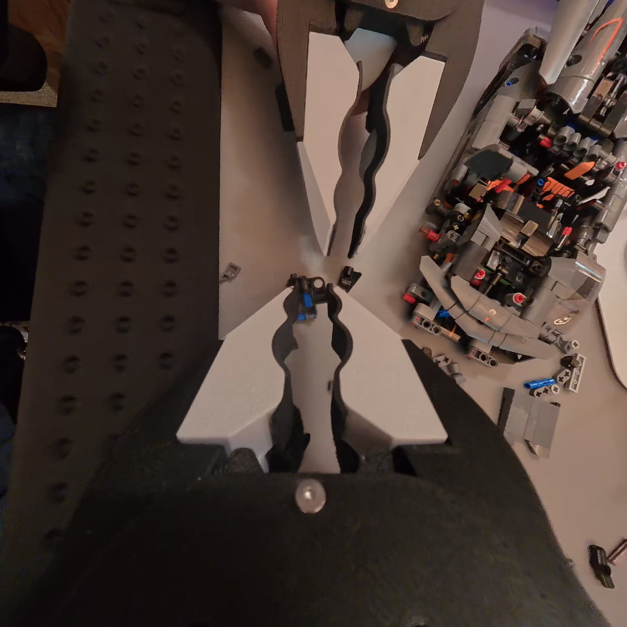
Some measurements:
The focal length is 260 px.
- Judging by depth only, is the small grey clip located at 231,271 nearer to the viewer than pixel 426,183?
- yes
- Judging by depth only, is pixel 57,433 nearer to the viewer than pixel 103,98?
- yes
- Judging by depth only, is pixel 429,230 nearer to the viewer than pixel 69,309?
- no
- Judging by depth only, is pixel 196,335 nearer to the viewer than the model located at 529,424?
- yes
